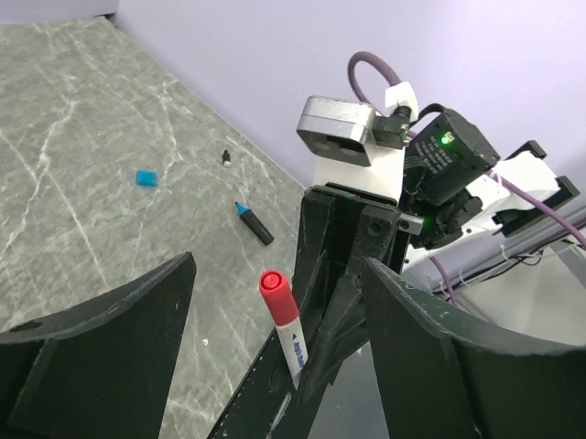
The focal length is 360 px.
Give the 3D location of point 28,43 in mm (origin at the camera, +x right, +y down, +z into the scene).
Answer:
(-473, -321, 638)

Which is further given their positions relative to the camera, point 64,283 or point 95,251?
point 95,251

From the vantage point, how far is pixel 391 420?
0.343ft

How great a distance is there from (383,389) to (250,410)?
1.378ft

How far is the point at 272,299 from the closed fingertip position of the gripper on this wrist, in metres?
0.017

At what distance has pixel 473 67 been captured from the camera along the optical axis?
0.605m

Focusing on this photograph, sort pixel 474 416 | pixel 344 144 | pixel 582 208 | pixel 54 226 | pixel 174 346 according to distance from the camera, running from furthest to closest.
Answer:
pixel 582 208 → pixel 54 226 → pixel 344 144 → pixel 174 346 → pixel 474 416

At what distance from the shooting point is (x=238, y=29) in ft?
2.418

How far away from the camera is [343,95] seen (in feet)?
2.363

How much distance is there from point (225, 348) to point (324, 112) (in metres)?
0.406

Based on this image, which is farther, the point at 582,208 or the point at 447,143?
the point at 582,208

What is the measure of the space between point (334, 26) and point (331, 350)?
0.628 m

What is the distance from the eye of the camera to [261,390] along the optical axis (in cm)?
49.7

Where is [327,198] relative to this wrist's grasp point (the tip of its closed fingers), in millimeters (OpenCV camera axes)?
(28, -32, 78)

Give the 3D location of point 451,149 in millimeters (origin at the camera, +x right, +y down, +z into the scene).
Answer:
(115, -52, 255)

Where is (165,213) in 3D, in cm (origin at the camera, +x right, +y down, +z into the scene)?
(-20.6, -1.4, 58.4)

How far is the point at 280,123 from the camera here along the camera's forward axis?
32.01 inches

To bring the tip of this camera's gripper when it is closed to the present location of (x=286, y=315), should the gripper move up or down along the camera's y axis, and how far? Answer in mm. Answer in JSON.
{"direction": "down", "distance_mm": 25}

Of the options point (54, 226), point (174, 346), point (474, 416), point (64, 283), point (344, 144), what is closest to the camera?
point (474, 416)

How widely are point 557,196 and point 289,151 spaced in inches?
21.03

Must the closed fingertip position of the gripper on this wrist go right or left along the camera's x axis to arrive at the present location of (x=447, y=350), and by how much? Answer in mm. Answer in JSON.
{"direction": "right", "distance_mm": 35}

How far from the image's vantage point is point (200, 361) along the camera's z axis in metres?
0.480

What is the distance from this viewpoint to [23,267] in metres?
0.434

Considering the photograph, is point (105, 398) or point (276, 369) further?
point (276, 369)

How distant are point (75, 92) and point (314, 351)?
65.4 centimetres

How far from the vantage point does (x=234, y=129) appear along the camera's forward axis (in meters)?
0.810

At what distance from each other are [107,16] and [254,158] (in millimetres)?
489
